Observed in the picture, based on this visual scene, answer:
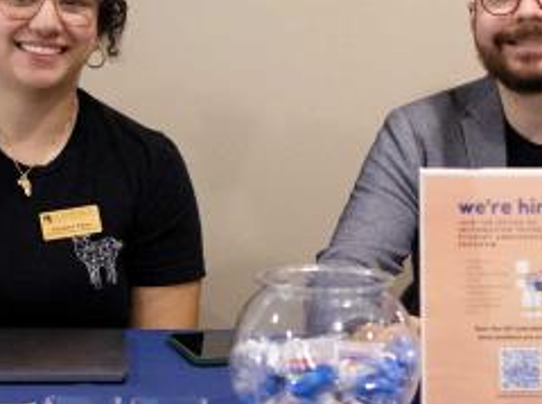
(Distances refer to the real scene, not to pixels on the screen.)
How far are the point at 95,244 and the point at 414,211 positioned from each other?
1.51 ft

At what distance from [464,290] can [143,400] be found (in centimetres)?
33

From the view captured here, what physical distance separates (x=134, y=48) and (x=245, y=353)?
1.53m

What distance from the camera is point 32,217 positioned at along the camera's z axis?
7.62 feet

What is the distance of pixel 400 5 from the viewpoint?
3.01m

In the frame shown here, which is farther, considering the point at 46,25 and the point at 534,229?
the point at 46,25

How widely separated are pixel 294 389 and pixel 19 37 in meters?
0.99

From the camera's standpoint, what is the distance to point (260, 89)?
304cm

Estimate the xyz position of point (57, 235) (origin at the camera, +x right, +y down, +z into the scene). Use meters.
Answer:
(-0.30, 0.05, 2.33)

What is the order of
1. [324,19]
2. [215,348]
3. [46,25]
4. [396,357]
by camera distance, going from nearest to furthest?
[396,357] → [215,348] → [46,25] → [324,19]

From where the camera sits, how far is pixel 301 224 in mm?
3102

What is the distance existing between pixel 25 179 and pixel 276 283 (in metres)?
0.82

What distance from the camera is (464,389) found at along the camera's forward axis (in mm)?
1580

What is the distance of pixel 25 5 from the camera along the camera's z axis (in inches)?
92.1

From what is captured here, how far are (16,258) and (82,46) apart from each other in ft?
1.04

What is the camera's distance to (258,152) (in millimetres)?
3068

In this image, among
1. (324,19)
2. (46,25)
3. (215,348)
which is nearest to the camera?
(215,348)

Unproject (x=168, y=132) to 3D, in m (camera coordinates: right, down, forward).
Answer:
(-0.19, -0.13, 3.06)

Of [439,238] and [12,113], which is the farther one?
[12,113]

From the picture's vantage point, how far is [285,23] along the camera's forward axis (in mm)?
3011

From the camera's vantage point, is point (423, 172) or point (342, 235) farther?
point (342, 235)

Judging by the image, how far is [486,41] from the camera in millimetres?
2374

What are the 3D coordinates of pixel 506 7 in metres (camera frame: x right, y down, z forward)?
(0.34, -0.28, 2.36)
